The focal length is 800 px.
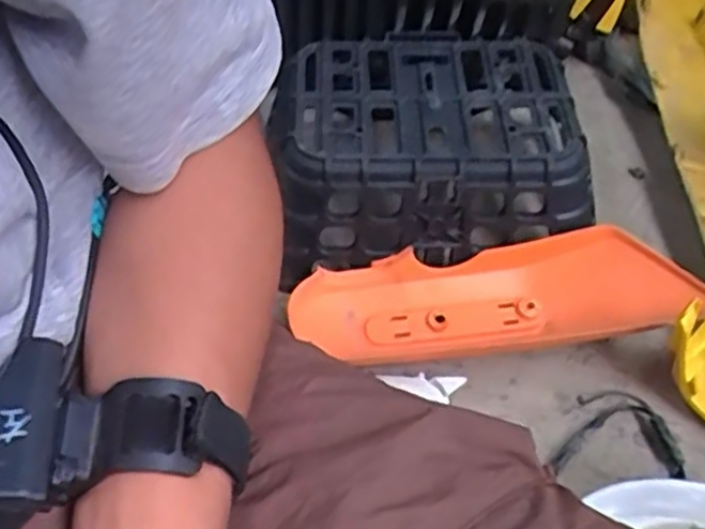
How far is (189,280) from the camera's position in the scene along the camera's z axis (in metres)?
0.339

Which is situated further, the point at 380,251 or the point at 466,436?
the point at 380,251

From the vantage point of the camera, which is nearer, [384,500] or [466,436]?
[384,500]

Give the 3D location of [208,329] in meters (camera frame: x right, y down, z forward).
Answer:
(-0.059, 0.026, 0.326)

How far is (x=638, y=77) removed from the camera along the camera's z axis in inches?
33.72

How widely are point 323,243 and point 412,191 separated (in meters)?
0.092

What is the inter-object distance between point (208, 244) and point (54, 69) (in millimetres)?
93

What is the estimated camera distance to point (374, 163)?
25.46 inches

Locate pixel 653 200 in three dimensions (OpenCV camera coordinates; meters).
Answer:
(0.302, -0.064, 0.795)

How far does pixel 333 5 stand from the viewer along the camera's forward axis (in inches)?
31.40

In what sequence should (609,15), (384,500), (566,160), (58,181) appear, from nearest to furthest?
(384,500), (58,181), (566,160), (609,15)

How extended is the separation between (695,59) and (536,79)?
249 millimetres

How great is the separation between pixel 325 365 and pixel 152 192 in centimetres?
10.9

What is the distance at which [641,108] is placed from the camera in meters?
0.844

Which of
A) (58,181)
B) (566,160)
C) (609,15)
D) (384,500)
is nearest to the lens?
(384,500)

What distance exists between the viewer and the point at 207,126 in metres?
0.350

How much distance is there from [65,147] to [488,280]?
0.407m

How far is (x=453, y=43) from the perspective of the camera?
2.379ft

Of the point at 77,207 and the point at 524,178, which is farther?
the point at 524,178

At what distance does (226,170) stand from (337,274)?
32.4cm

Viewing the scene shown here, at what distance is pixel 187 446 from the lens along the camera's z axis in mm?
291

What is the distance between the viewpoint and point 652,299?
0.634 meters

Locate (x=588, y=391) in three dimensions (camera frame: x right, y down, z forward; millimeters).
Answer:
(185, 99, 621)
